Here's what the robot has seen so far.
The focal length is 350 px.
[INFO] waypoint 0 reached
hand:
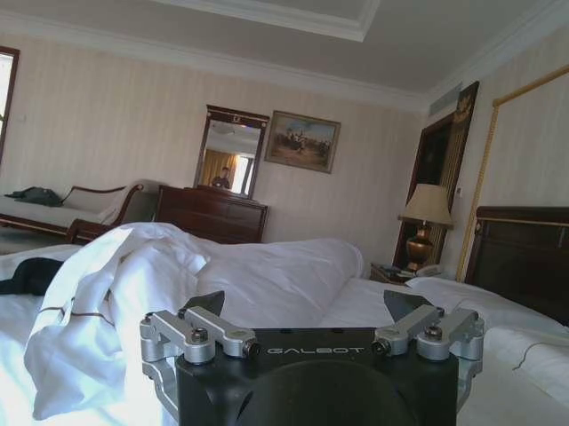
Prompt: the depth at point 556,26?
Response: ~2.05 m

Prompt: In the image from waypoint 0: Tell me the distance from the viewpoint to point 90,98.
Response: ~4.08 m

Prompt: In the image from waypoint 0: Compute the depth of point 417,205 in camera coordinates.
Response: ~2.77 m

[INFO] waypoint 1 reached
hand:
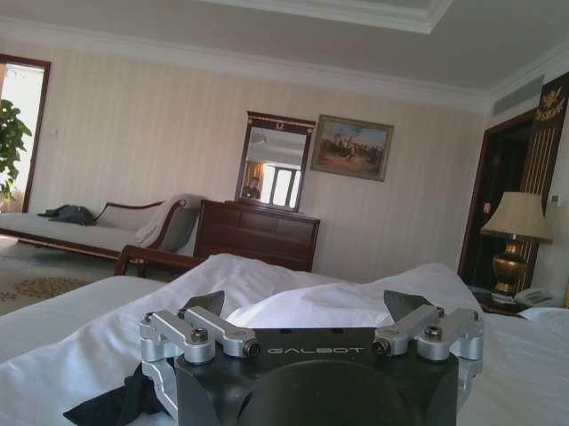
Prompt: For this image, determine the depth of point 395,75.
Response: ~3.63 m

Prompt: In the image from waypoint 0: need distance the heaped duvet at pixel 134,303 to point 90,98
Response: ~4.35 m

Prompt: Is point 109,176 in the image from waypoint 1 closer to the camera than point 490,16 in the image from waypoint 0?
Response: No

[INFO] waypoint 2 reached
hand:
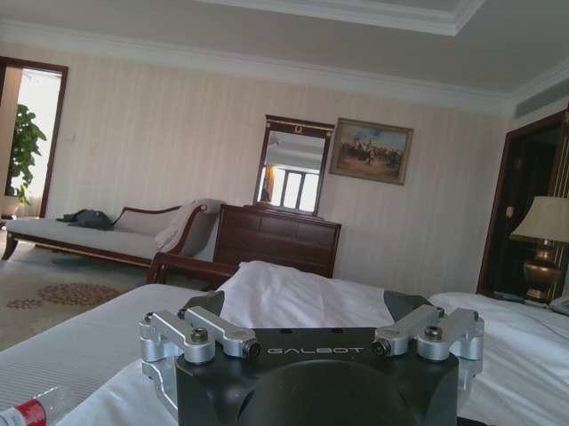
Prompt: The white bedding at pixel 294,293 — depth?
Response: ~1.28 m

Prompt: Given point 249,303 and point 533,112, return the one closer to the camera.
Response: Point 249,303

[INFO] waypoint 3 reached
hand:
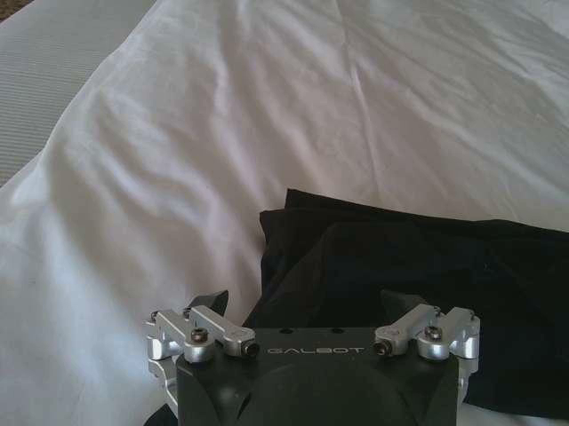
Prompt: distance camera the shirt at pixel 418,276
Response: ~0.28 m

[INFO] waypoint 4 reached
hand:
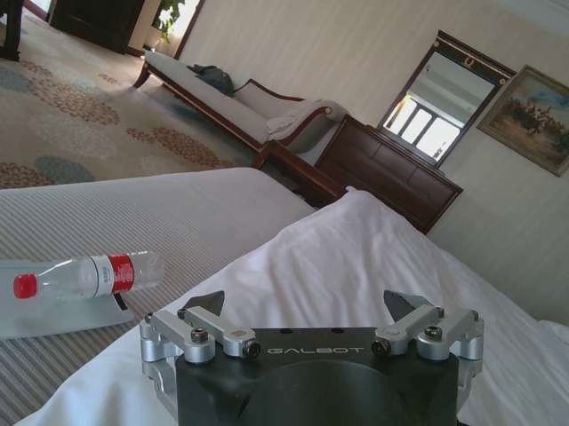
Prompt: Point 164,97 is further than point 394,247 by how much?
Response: ~2.55 m

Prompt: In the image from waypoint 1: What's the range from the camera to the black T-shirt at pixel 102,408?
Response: ~0.46 m

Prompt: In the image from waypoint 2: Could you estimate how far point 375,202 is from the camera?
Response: ~3.71 m

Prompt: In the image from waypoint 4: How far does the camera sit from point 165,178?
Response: ~1.05 m

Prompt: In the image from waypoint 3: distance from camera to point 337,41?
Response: ~0.63 m

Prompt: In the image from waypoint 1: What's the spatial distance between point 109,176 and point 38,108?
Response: ~1.37 m

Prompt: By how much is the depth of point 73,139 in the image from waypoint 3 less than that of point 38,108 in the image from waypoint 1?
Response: 3.79 m

